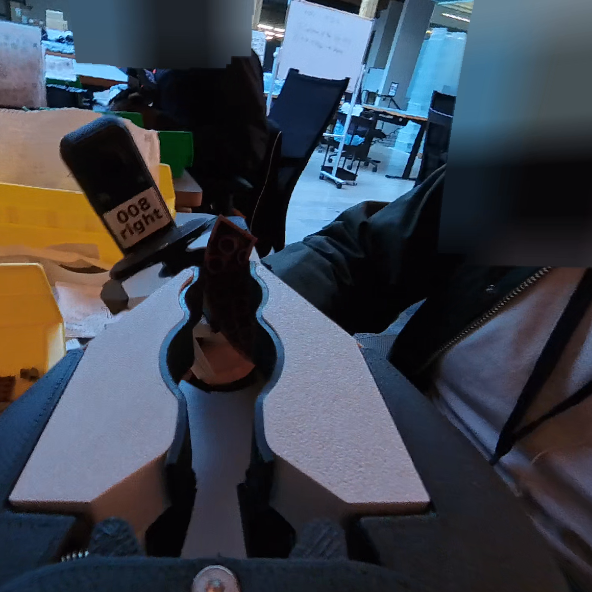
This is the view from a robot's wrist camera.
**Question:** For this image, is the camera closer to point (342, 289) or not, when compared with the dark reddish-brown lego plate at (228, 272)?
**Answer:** Nope.

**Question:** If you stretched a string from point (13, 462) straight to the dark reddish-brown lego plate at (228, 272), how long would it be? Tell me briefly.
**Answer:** Looks like 94 millimetres.

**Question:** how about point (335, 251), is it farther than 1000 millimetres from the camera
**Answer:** Nope.

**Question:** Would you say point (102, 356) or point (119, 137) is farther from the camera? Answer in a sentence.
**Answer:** Point (119, 137) is farther.

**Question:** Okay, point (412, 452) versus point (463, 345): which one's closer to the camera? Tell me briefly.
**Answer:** Should be point (412, 452).

